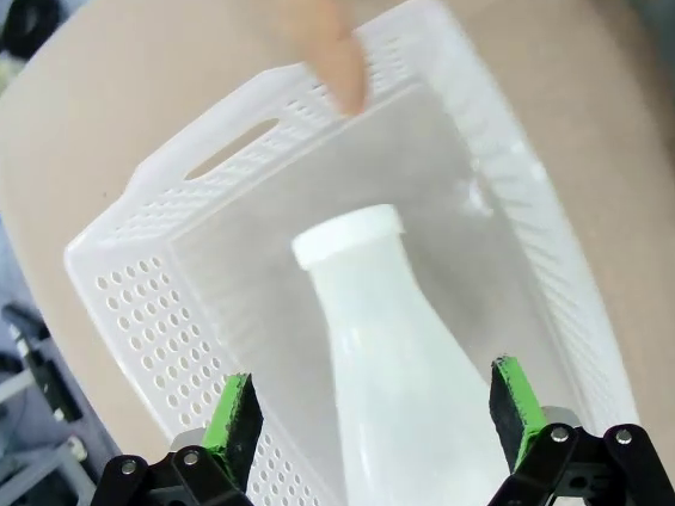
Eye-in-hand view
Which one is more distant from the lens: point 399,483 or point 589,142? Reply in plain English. Point 589,142 is the more distant one.
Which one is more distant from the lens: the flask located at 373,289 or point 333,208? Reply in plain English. Point 333,208 is the more distant one.
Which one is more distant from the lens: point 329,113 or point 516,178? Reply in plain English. Point 329,113 is the more distant one.
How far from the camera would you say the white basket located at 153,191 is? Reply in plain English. Its depth is about 18.4 centimetres.
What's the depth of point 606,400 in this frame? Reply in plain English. Close to 18.2 centimetres.
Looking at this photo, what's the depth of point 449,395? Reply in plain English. 17.8 centimetres from the camera.
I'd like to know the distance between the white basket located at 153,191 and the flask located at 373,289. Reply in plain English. approx 10.8 centimetres
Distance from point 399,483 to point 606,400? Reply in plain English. About 11.3 centimetres, straight-line.
